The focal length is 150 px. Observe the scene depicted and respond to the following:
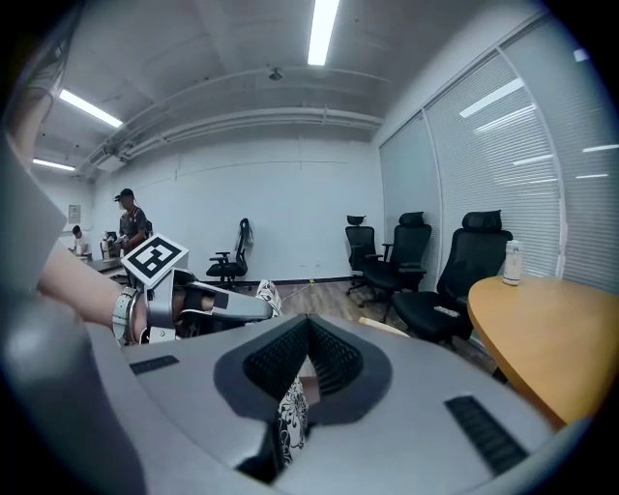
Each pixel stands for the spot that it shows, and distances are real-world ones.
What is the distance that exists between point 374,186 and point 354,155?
0.67 m

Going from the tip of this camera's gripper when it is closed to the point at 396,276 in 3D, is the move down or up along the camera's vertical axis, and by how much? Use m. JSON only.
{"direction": "down", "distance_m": 0.280}

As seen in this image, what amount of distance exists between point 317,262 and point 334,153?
1929 millimetres

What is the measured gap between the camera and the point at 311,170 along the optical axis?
2288 mm

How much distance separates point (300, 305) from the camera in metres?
1.73

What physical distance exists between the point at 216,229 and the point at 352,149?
278.2 cm

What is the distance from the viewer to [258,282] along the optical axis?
2.39 meters

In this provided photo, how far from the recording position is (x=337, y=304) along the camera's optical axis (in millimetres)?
1751

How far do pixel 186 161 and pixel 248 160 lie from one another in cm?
132.1

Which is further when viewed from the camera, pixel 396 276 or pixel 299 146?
pixel 299 146

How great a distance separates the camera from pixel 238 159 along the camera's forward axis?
2153 millimetres

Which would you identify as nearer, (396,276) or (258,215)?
(396,276)

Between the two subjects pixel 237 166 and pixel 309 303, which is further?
pixel 237 166

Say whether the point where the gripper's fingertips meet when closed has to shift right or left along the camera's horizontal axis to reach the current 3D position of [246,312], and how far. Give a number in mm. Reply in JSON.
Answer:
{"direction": "left", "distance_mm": 68}

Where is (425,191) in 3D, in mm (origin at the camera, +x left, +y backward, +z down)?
(-1277, -1339, -594)

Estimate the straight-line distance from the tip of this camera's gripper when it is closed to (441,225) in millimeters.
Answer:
1709

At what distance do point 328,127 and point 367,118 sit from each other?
754mm

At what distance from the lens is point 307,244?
2.40 m

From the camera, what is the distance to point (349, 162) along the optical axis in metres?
2.32

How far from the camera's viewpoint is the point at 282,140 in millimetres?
2193

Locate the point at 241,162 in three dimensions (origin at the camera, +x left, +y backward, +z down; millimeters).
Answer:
(1194, -2166, -1402)

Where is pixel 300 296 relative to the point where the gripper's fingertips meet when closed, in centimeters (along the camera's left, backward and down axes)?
(14.6, -188.4, 67.7)

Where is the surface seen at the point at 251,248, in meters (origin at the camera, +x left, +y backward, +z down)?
(0.986, -2.330, 0.070)

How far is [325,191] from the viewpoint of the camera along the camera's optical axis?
233.9cm

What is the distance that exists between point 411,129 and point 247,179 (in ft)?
8.21
